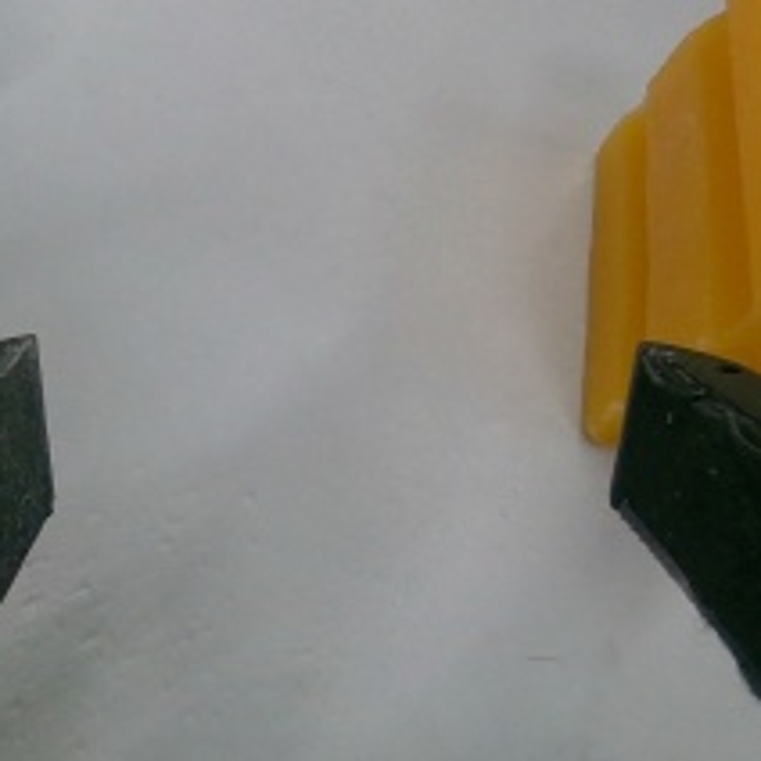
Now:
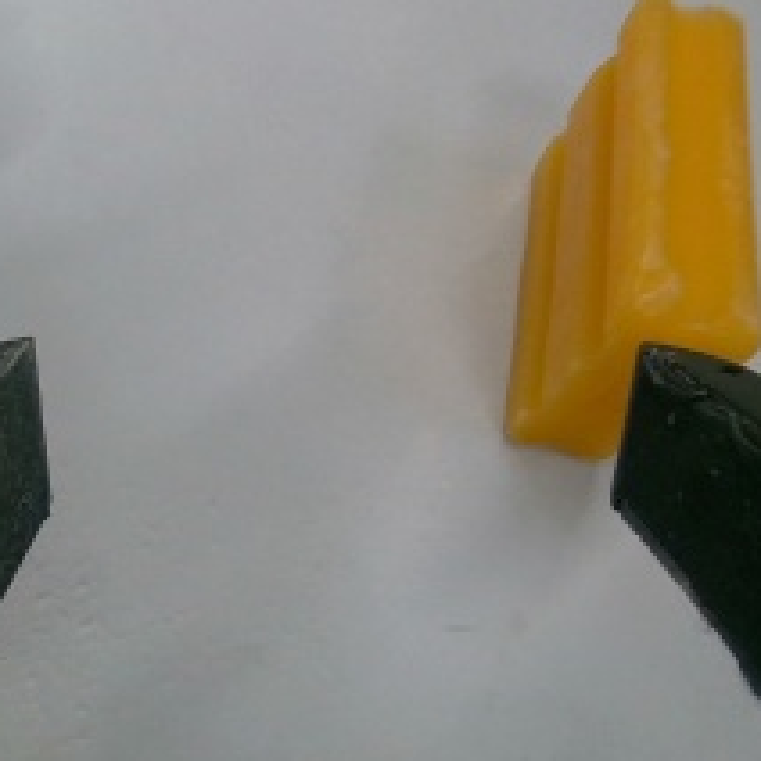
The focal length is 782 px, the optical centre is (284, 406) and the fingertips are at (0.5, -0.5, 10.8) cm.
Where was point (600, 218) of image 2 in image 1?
[721, 180]
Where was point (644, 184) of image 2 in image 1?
out of view
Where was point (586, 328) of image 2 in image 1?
[718, 300]
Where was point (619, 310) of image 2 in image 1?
out of view
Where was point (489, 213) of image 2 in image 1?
[552, 193]
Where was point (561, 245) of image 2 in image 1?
[657, 220]
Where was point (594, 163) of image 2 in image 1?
[702, 124]
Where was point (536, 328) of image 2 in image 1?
[623, 313]
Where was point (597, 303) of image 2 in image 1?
[734, 270]
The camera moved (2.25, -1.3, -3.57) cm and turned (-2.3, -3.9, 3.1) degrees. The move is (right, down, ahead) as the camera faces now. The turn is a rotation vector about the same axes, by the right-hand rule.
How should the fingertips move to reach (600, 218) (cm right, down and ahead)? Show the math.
Same point in image 1: (721, 180)
Lens distortion: small
Corrected for the turn = (721, 180) rotated by (2.3, 3.9, -3.1) degrees = (786, 109)
Disparity in x = 786 - 600 = 186 px
Pixels from centre = 786 - 284 = 502 px
Depth = (focal length * move right - pixels from centre * move ahead) / disparity = (782 * 2.25 - 502 * (-3.57)) / 186 = (1759.5 - (-1792.14)) / 186 = 3551.64 / 186 = 19.1 cm
Right of the camera = (x - centre x) * depth / focal length = (600 - 284) * 19.1 / 782 = 7.7 cm
Down from the camera = (y - centre y) * depth / focal length = (218 - 406) * 19.1 / 782 = -4.6 cm
From the fingertips = (right, down, depth) - fingertips = (7.7, -4.6, 19.1) - (0.5, -0.5, 10.8) = (7.2, -4.1, 8.3) cm
Between the fingers? no
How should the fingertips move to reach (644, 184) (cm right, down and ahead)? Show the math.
Same point in image 1: out of view, so can't triangulate
Estimated depth ≈ 17.1 cm
Right of the camera = (x - centre x) * depth / focal length = (644 - 284) * 17.1 / 782 = 7.9 cm
Down from the camera = (y - centre y) * depth / focal length = (184 - 406) * 17.1 / 782 = -4.9 cm
From the fingertips = (right, down, depth) - fingertips = (7.9, -4.9, 17.1) - (0.5, -0.5, 10.8) = (7.4, -4.4, 6.3) cm
Between the fingers? no
